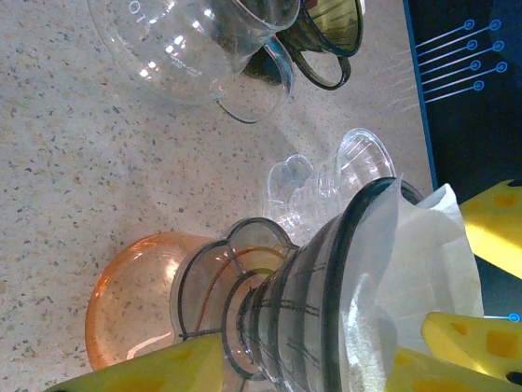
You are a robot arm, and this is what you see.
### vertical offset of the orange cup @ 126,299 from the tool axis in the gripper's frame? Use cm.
down by 6.4 centimeters

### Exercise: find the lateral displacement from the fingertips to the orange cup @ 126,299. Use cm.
left by 9.6 centimeters

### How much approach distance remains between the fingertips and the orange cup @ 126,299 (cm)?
10.1 centimeters

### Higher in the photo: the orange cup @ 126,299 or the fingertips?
the orange cup @ 126,299

